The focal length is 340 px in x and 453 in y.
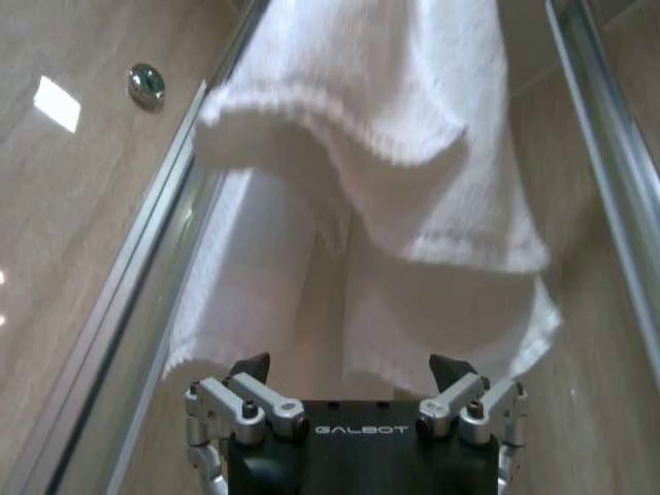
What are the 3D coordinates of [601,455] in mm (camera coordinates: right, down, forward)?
(565, 319, 688)

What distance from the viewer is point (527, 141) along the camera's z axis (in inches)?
44.30

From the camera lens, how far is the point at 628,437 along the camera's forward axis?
2.188ft

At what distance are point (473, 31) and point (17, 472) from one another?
84.5 cm

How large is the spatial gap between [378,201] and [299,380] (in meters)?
0.117

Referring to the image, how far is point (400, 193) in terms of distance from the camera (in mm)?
247

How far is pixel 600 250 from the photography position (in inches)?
32.77

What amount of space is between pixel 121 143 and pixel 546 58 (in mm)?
1331

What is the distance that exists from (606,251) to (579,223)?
9.7 centimetres

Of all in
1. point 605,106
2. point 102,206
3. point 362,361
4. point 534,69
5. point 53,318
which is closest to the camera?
point 362,361

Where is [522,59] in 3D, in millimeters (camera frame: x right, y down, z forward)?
(667, -503, 1155)

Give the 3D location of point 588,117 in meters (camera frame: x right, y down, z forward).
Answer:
(0.382, -0.150, 0.491)

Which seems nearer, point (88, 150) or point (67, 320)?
point (67, 320)

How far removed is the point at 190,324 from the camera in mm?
262

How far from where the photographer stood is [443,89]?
29.6cm

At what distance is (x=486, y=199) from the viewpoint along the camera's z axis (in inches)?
9.45

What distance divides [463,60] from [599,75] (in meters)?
0.414

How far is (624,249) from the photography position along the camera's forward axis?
375mm

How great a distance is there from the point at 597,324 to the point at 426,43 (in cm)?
74.5

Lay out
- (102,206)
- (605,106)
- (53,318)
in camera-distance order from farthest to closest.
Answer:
(102,206), (53,318), (605,106)

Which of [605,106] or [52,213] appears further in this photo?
[52,213]

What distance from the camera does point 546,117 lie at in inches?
43.50
